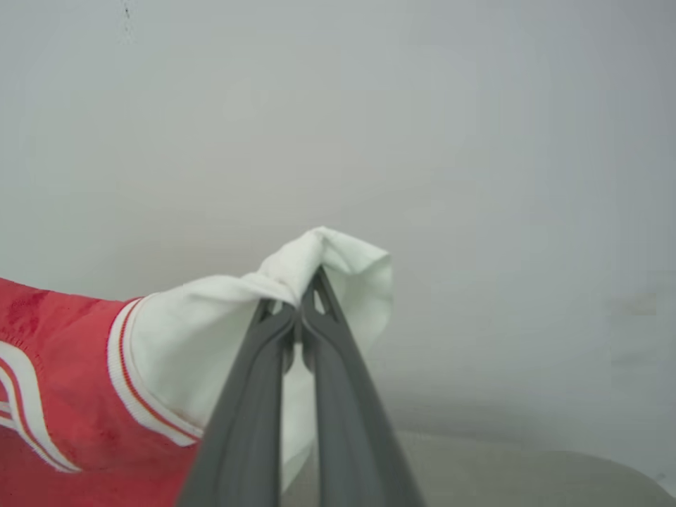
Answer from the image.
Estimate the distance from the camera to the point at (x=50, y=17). about 0.386 metres
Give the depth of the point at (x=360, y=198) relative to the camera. about 0.477 metres
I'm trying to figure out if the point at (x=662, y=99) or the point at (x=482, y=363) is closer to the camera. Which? the point at (x=662, y=99)
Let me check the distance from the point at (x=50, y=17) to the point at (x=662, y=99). about 0.739 metres
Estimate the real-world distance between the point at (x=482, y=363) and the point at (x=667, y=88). about 0.431 metres
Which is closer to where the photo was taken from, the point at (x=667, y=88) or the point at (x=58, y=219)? the point at (x=667, y=88)
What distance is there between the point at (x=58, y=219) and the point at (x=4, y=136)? about 0.154 metres
